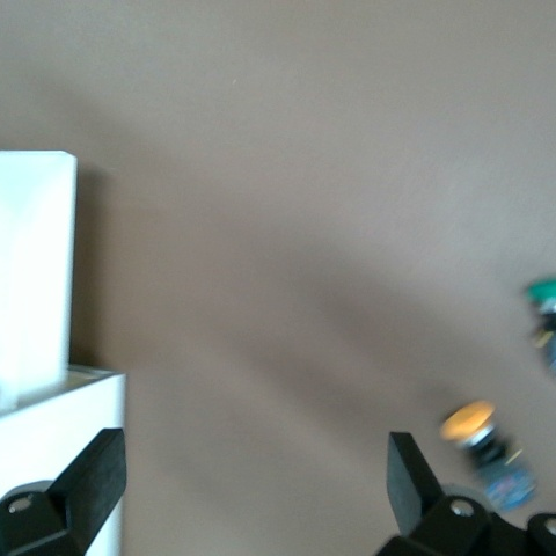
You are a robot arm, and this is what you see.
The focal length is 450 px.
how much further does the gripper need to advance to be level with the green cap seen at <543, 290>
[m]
About 0.196 meters.
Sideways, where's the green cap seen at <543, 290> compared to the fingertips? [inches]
Right: 8.5 inches.
